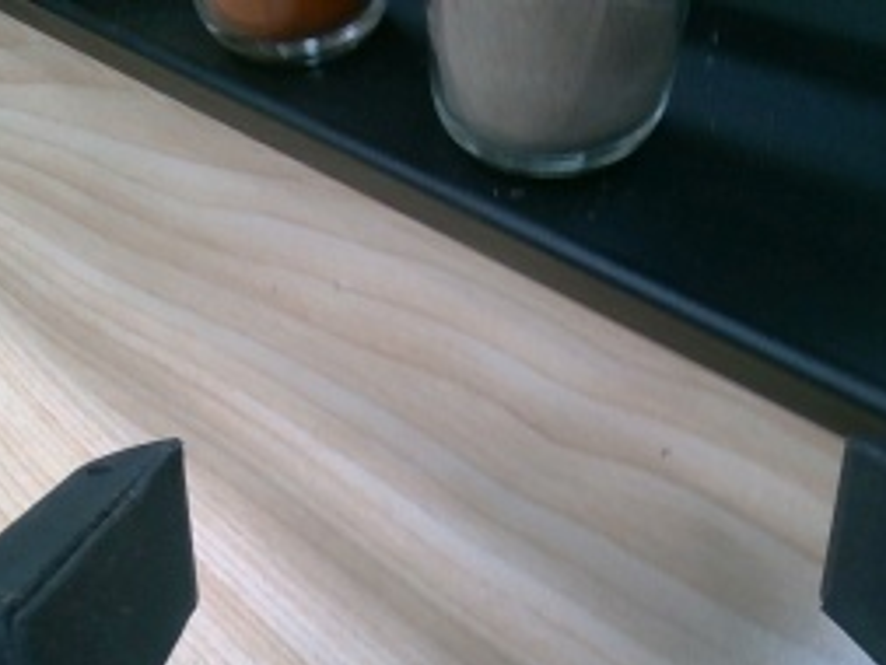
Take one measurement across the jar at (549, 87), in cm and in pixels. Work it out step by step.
Real size ≈ 5.7 cm
Edge pixels: (432, 87), (670, 87)
Size in pixels = 670 - 432 = 238 px
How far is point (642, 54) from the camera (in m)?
0.165
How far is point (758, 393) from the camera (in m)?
0.169
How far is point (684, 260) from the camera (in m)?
0.175
